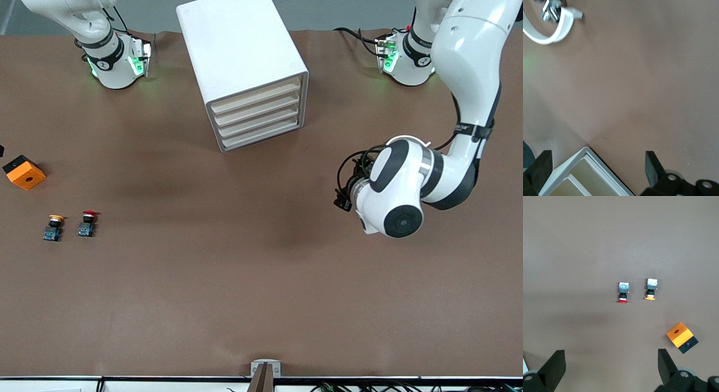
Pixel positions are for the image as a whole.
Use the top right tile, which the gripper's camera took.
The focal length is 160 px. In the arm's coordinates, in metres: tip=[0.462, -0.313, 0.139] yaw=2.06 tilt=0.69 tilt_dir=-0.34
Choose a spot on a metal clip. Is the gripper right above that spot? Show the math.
Metal clip: at (546, 16)
Where the gripper would land: (646, 98)
Gap right in the image ~ -0.194 m
Gap up in the image ~ 0.125 m
Image right, in the arm's axes = (cos(yaw), sin(yaw)) = (cos(2.06), sin(2.06)) = (-0.470, 0.883)
Image up, in the arm's axes = (-sin(yaw), cos(yaw)) = (-0.883, -0.470)
Move = gap right * image right + gap up * image up = -0.194 * (-0.470, 0.883) + 0.125 * (-0.883, -0.470) = (-0.019, -0.230) m
Goal = tip + move = (0.462, -0.313) + (-0.019, -0.230) = (0.443, -0.543) m
Distance to move = sqrt((-0.019)**2 + (-0.230)**2) = 0.231 m
Lined up (within 0.02 m)? 0.231 >= 0.02, so no
